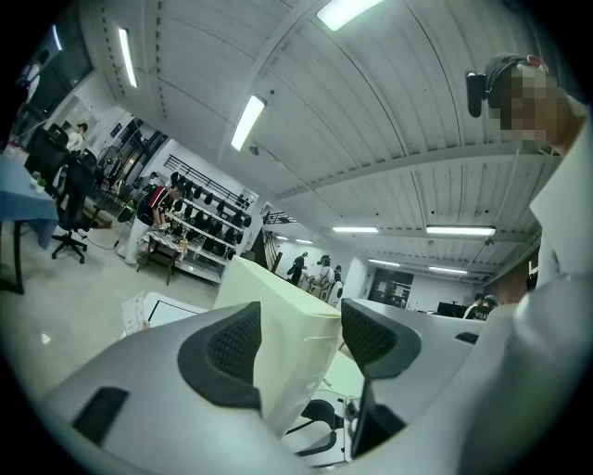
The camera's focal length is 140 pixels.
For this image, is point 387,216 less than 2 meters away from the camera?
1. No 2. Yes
1
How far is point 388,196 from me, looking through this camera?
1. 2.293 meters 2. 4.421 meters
1
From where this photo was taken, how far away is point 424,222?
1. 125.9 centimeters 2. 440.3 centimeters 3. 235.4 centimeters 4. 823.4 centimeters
3
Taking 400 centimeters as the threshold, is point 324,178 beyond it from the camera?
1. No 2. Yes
1
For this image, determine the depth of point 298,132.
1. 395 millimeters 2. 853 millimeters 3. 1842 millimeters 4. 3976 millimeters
3
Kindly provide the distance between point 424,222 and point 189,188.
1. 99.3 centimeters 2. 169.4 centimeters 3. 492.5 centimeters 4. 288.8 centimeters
3
